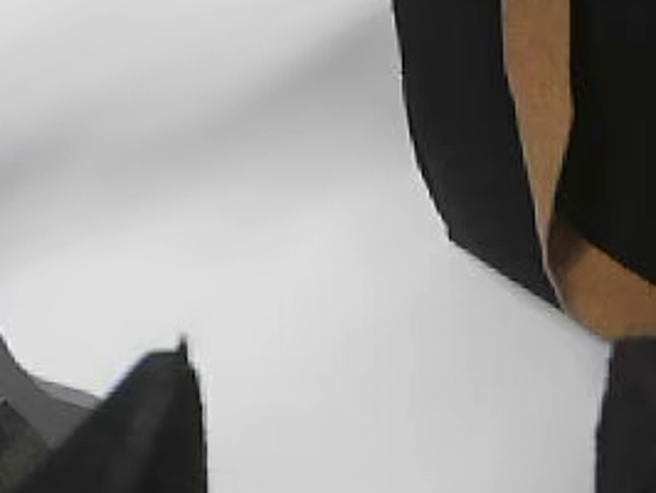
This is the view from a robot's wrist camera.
Query: Between point (348, 30) and point (200, 440), what's closest to the camera?
Result: point (200, 440)
Query: Between point (528, 292) and point (583, 301), what's closest to the camera?
Result: point (583, 301)
Query: Between point (97, 319) and point (156, 459), what's closest to the camera?
Result: point (156, 459)
